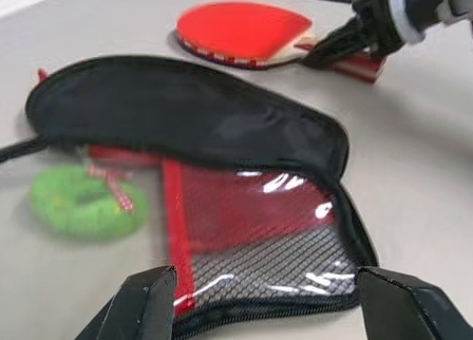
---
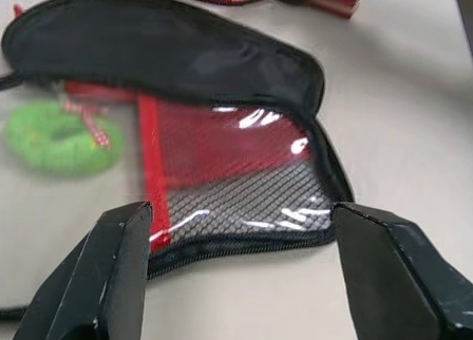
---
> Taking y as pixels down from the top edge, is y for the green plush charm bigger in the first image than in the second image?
yes
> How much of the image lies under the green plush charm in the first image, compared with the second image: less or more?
less
